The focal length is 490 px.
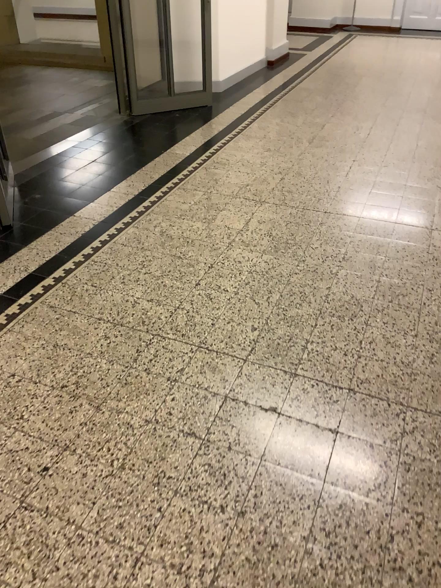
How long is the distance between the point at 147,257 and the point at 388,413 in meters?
1.44

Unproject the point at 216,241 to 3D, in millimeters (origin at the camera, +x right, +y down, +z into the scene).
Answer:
(-20, -258, 2717)

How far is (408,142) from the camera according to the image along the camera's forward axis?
4.05 metres

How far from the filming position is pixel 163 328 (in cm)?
210

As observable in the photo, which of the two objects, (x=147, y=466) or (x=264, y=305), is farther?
(x=264, y=305)

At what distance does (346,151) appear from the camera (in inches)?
153

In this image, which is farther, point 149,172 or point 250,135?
point 250,135

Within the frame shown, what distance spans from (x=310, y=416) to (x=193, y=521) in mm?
542

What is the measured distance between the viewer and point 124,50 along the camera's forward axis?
448 centimetres

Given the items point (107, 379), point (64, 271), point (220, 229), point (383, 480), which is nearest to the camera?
point (383, 480)

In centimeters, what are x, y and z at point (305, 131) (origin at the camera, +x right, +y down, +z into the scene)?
(76, -139, 433)

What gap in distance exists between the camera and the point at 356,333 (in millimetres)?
2055

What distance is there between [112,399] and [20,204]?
1788 mm

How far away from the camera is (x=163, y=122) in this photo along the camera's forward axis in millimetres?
4648

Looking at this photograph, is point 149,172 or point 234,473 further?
point 149,172

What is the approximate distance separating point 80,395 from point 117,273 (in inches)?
32.3

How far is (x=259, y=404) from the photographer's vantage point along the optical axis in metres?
1.74

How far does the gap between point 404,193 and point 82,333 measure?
2270 mm

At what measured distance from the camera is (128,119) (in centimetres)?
472

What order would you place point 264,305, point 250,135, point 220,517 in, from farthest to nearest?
point 250,135 > point 264,305 > point 220,517

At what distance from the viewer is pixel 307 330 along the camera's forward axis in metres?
2.07

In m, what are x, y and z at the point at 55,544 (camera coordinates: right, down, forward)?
(-0.45, 0.70, 1.34)

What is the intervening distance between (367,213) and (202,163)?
4.44 feet
